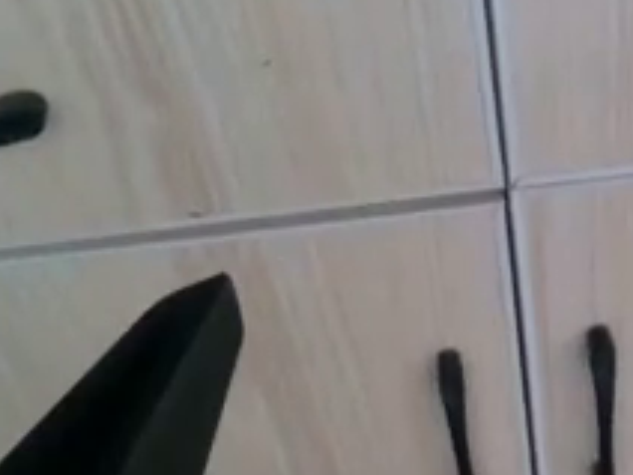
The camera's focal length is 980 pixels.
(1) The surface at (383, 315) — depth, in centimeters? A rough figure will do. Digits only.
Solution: 48
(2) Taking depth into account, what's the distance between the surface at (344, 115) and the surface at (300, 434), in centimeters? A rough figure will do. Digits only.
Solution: 22
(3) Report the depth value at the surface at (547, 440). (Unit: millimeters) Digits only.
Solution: 550
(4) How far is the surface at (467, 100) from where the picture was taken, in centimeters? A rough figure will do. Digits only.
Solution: 39
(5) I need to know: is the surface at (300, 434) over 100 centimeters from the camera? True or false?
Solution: False
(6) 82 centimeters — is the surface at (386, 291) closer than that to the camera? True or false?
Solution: True
